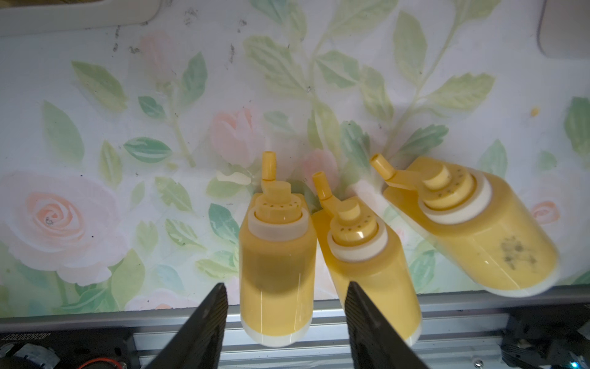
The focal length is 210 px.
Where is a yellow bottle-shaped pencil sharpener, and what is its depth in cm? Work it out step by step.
Position in the image: (359, 244)
Opposite edges: (329, 269), (401, 247)
Span in pixels = √((401 - 329)² + (269 - 247)²) = 75 px
True span ≈ 4.2 cm
Distance = focal length × true span / span in pixels = 210 × 4.2 / 75 = 11.8 cm
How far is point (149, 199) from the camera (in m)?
0.184
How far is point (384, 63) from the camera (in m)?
0.164
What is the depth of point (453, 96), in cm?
17.2
